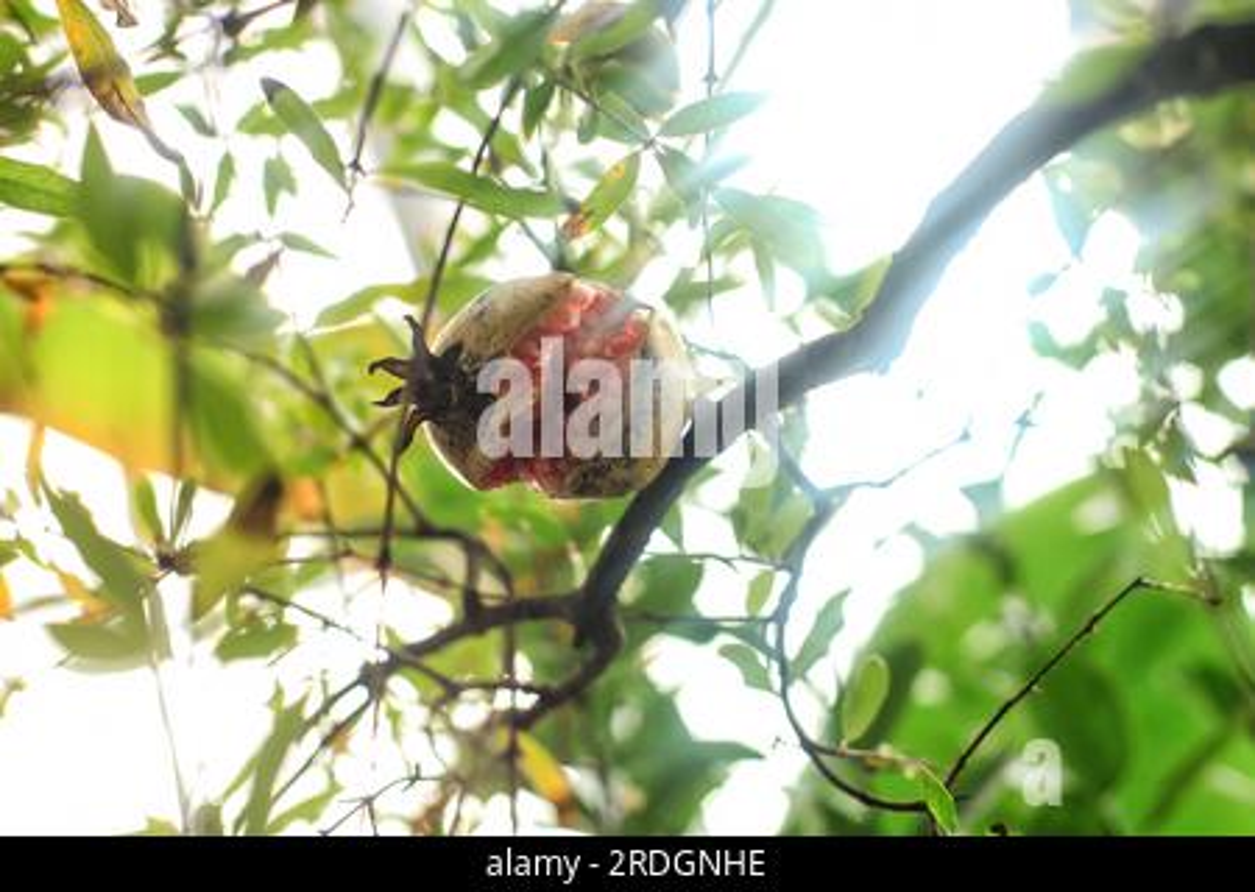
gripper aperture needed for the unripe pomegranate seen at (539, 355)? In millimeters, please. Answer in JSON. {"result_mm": 67}
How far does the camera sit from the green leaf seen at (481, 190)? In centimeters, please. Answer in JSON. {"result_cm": 61.3}
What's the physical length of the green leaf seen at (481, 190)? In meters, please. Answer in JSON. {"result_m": 0.050}
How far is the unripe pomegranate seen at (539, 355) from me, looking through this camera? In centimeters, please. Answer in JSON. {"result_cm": 64.5}
